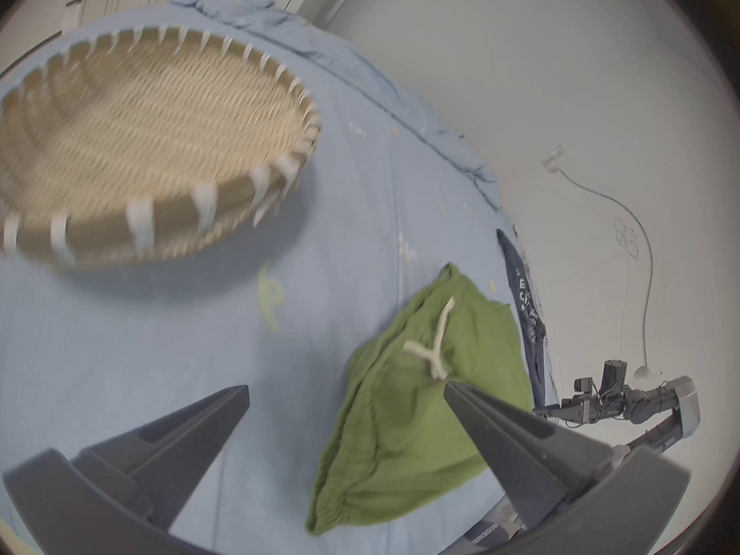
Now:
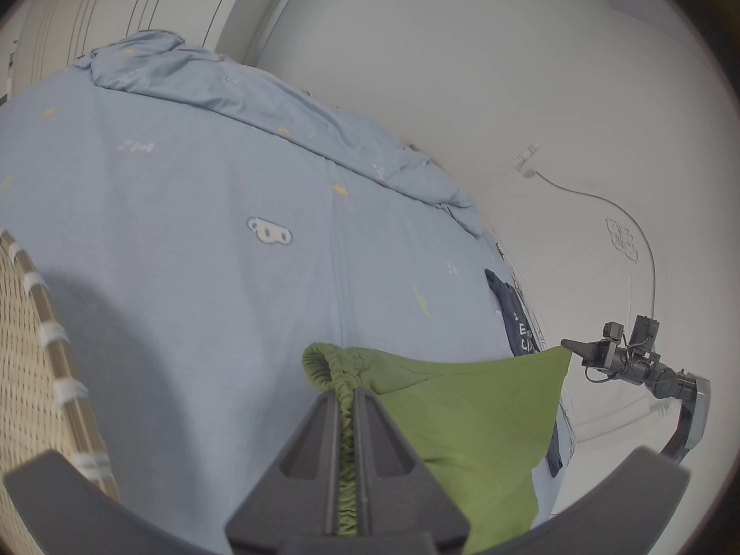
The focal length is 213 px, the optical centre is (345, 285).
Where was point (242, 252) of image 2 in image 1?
[342, 131]
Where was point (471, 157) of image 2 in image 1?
[505, 149]
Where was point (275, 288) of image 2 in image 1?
[360, 151]
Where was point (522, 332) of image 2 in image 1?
[521, 286]
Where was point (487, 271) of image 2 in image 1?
[499, 230]
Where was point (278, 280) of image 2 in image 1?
[361, 149]
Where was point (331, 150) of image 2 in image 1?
[389, 106]
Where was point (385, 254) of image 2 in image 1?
[420, 172]
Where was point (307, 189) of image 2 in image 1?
[374, 121]
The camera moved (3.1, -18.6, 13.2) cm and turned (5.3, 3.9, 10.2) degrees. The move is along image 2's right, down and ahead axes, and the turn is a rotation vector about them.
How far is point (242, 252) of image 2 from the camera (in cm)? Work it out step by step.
Same point in image 1: (342, 131)
Lens distortion: too large to triangulate
Estimated depth ~ 19.1 cm
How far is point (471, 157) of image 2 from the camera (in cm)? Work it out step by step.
Same point in image 1: (505, 149)
Lens distortion: too large to triangulate
Estimated depth ~ 128.3 cm
